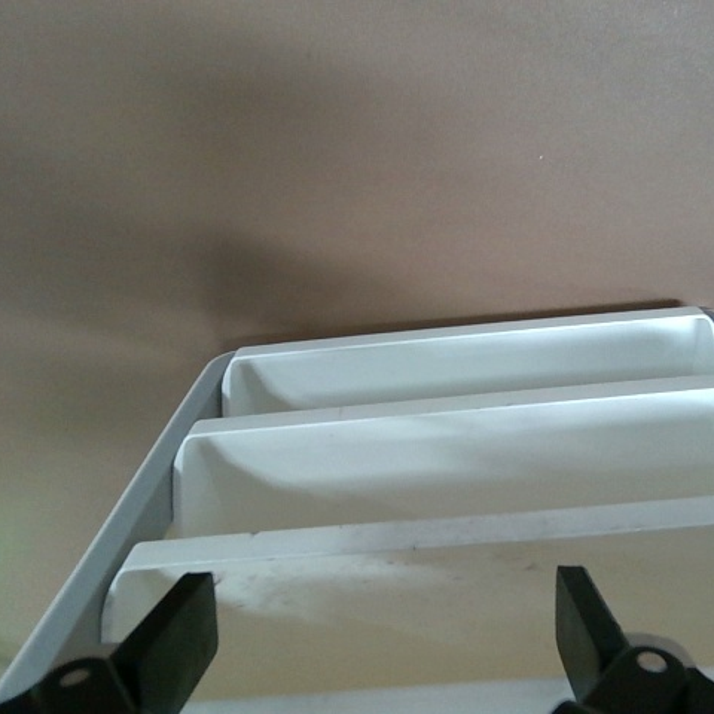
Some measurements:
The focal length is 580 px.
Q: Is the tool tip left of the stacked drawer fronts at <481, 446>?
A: Yes.
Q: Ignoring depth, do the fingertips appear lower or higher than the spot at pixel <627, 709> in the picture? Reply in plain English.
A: The fingertips are higher in the picture.
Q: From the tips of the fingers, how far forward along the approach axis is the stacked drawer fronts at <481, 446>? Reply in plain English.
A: The approach depth from the fingertips to the stacked drawer fronts at <481, 446> is about 3.6 in.
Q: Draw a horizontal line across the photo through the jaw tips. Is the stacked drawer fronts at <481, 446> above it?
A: Yes.
